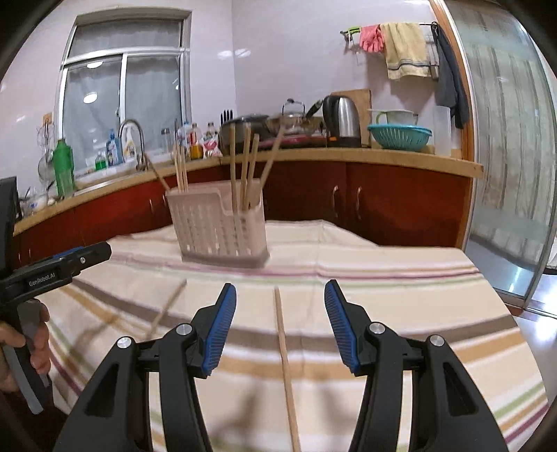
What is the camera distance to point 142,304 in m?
0.28

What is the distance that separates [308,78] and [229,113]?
1.921ft

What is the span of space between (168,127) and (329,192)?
1462mm

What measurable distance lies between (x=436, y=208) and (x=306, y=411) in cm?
56.4

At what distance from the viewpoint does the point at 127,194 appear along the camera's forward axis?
73.1cm

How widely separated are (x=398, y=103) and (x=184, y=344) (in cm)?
122.5

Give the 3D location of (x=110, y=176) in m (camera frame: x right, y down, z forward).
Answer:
(-1.107, -0.380, 1.031)

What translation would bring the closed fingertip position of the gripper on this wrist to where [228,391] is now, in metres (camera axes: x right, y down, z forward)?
(-0.051, 0.114, 0.031)

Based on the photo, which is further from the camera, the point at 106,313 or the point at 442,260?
the point at 442,260

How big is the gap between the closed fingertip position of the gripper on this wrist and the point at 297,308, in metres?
0.15

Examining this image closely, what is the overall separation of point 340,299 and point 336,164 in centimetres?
60.6

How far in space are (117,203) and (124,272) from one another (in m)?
0.53

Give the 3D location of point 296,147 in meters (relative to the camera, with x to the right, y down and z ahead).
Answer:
(0.071, -0.390, 0.902)

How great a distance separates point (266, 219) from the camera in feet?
3.13

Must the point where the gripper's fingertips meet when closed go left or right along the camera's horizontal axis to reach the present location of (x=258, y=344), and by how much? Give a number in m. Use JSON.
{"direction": "left", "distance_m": 0.026}

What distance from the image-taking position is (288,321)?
0.807 ft

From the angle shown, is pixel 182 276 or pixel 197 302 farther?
pixel 182 276

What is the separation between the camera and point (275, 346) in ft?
0.69

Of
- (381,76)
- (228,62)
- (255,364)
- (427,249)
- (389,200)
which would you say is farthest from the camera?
(228,62)

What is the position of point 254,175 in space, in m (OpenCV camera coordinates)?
(-0.115, -0.260, 0.916)

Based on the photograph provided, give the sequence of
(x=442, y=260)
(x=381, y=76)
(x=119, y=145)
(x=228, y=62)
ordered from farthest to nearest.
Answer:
(x=228, y=62) > (x=119, y=145) > (x=381, y=76) > (x=442, y=260)

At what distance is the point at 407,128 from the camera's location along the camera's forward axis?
0.64 m

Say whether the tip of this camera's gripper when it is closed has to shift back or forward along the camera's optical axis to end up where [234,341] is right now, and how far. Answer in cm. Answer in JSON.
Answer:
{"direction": "forward", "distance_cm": 9.1}

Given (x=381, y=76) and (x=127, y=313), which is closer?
(x=127, y=313)

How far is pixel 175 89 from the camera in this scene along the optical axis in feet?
4.36

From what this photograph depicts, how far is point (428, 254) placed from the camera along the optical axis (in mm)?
351

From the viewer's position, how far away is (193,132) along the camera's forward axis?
1.25 metres
